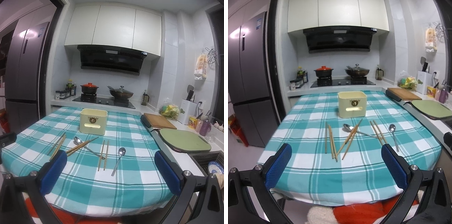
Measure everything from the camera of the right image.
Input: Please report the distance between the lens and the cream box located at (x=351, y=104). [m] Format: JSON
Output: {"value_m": 0.59}
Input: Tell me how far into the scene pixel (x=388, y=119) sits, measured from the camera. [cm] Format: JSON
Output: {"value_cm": 60}
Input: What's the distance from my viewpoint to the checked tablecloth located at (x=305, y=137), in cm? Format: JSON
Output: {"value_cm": 47}
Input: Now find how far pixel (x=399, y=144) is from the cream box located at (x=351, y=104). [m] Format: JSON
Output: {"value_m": 0.33}
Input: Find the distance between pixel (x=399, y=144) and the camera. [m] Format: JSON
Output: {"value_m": 0.40}
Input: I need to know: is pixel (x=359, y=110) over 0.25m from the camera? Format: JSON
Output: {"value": true}
